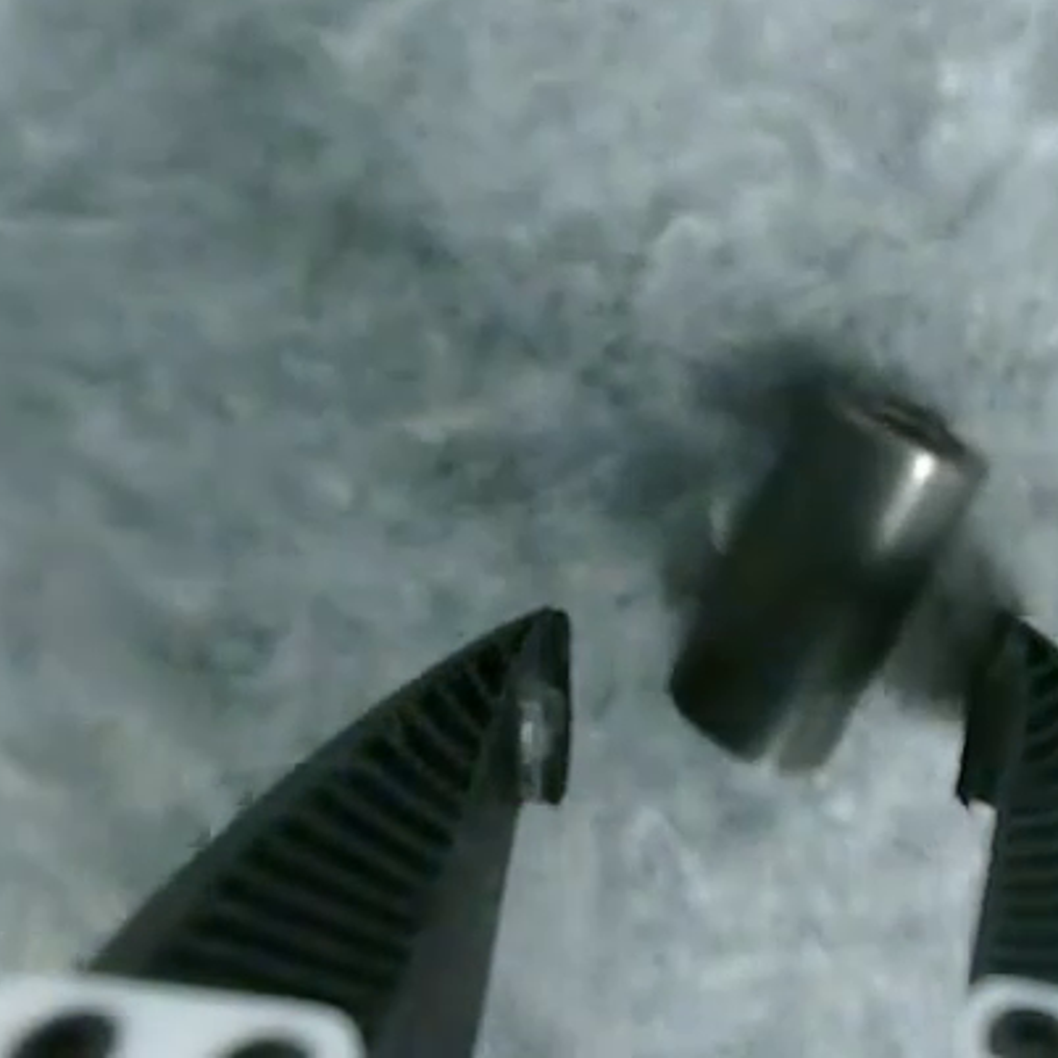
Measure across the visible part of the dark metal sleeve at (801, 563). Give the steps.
True span ~ 1.9 cm
Edges: (735, 528), (907, 621)
Span in the image = sqrt((907 - 735)**2 + (621 - 528)**2) = 196 px
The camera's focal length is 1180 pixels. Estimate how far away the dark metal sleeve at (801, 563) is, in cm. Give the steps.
Distance from the camera = focal length * true span / span in the image = 1180 * 1.9 / 196 = 11.4 cm
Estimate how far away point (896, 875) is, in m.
0.126
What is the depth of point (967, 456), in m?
0.112
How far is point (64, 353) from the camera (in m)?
0.133
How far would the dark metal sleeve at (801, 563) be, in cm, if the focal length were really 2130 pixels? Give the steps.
Distance from the camera = focal length * true span / span in the image = 2130 * 1.9 / 196 = 20.6 cm
